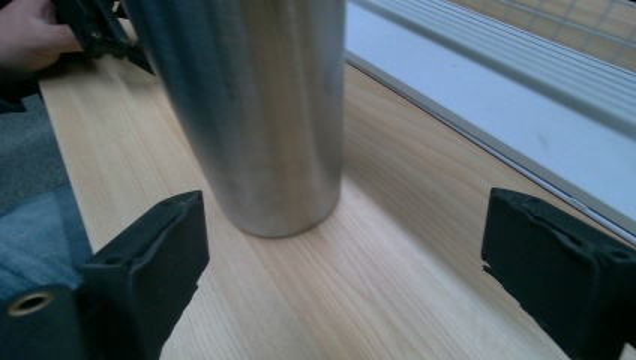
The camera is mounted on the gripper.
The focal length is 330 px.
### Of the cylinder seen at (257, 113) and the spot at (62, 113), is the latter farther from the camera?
yes

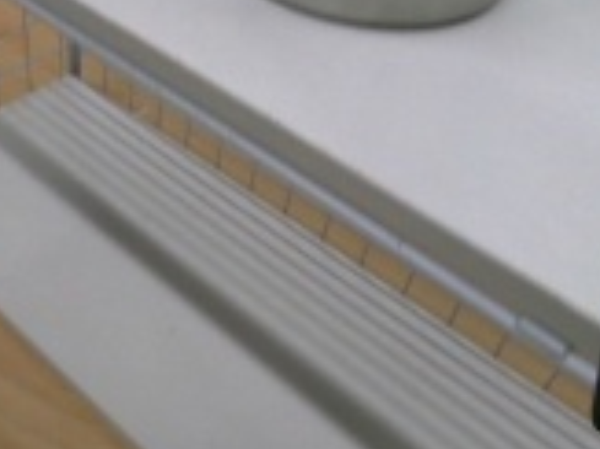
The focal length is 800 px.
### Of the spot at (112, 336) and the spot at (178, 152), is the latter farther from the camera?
yes

